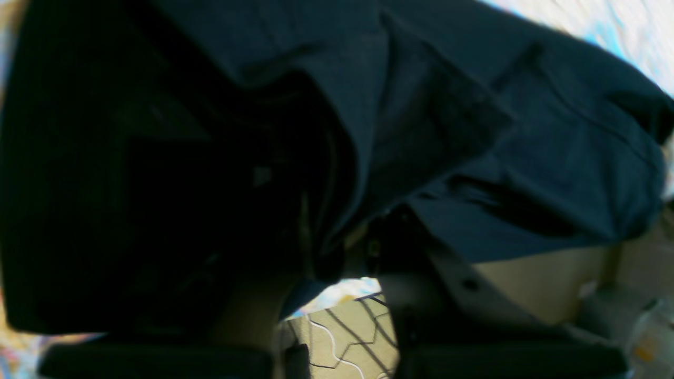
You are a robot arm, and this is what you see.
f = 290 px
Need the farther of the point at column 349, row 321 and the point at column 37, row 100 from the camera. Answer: The point at column 349, row 321, by depth.
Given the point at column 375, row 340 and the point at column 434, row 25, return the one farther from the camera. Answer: The point at column 375, row 340, I'd say.
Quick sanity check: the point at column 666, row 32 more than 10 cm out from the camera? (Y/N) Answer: Y
